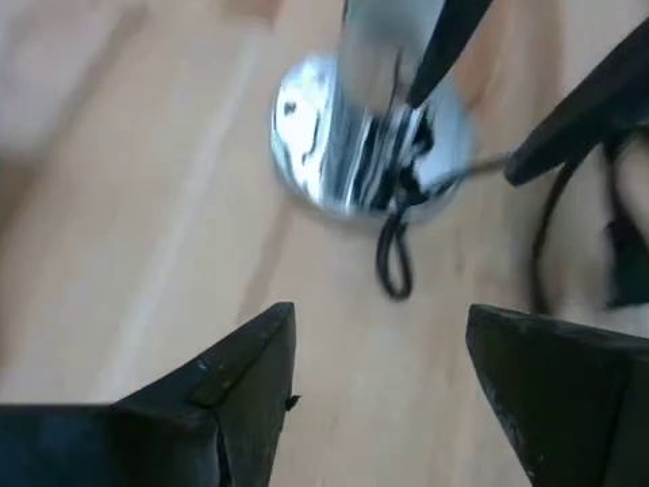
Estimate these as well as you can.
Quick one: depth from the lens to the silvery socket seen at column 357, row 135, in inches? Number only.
7.3
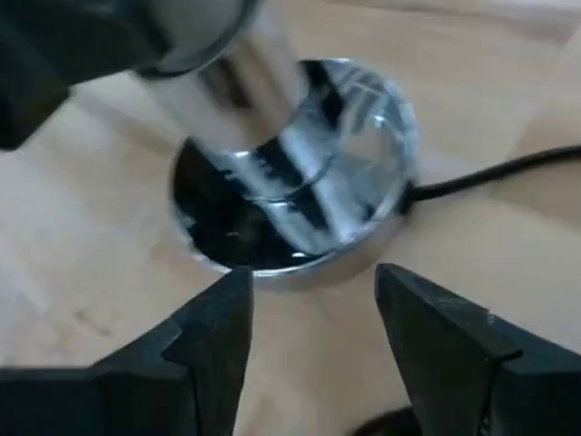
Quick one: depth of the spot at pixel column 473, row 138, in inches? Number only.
5.7
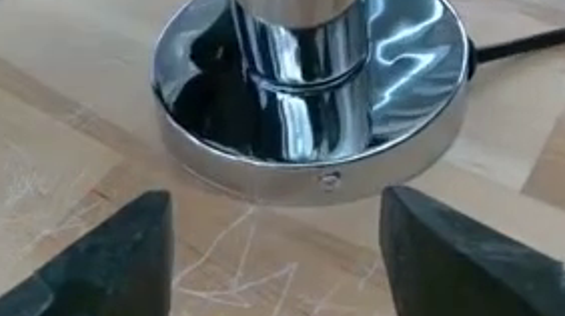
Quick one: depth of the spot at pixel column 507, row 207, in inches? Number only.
7.2
